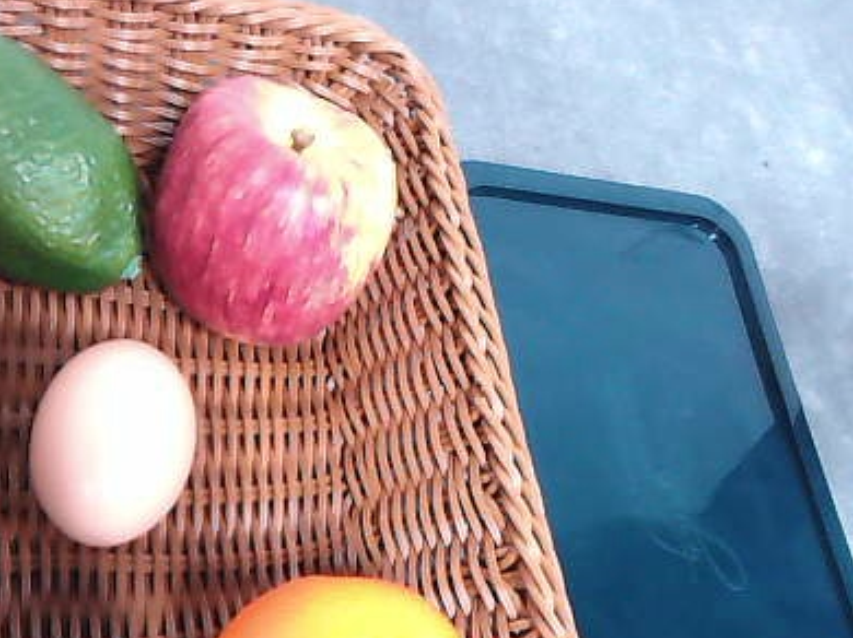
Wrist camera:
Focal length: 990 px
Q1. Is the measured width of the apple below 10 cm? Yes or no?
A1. Yes.

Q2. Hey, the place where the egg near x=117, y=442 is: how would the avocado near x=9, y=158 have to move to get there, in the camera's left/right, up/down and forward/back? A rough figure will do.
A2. Right: 3 cm, down: 8 cm and back: 1 cm.

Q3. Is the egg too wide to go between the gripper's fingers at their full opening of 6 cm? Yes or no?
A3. No.

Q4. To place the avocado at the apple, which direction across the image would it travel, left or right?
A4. Right.

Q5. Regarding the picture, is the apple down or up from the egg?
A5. Up.

